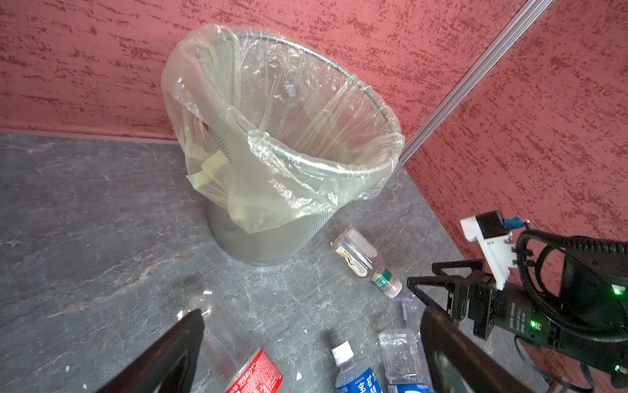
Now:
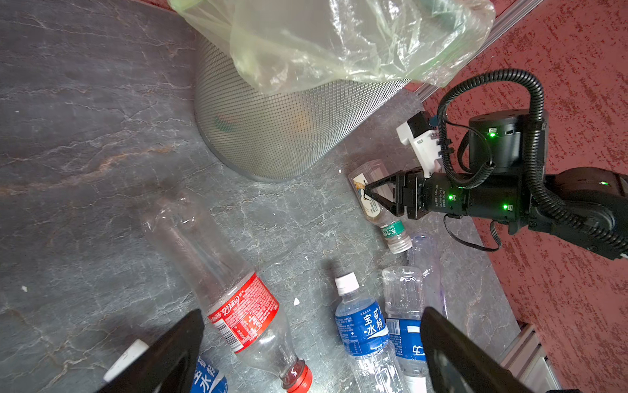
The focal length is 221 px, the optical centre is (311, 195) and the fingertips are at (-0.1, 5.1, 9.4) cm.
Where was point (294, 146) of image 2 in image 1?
[285, 239]
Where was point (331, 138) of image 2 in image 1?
[312, 229]
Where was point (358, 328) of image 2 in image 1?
out of view
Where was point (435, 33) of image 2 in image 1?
[349, 185]
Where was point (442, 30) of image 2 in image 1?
[352, 184]
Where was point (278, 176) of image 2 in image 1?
[276, 259]
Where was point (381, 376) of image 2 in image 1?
out of view
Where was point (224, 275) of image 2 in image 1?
[236, 355]
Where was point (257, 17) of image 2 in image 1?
[243, 191]
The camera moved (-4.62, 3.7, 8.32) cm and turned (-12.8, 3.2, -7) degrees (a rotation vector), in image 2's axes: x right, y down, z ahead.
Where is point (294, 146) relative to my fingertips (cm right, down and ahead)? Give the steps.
In image 1: (285, 239)
Lens distortion: small, but non-square pixels can throw off triangulation
Depth ≈ 26.6 cm
Right of the camera ≈ -2.1 cm
Down from the camera ≈ -5.5 cm
Offset = (right, down, depth) - fingertips = (-2.1, -5.5, 26.6) - (-0.1, 5.1, 9.4) = (-2.0, -10.6, 17.2) cm
Would closing now pinch that exact spot? no
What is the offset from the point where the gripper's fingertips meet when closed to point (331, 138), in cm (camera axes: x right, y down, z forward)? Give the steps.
In image 1: (312, 229)
Lens distortion: small, but non-square pixels can throw off triangulation
Depth ≈ 26.5 cm
Right of the camera ≈ 2.3 cm
Down from the camera ≈ -6.4 cm
Offset = (right, down, depth) - fingertips = (2.3, -6.4, 26.5) - (-0.1, 5.1, 9.4) = (2.4, -11.5, 17.1) cm
Would closing now pinch that exact spot? no
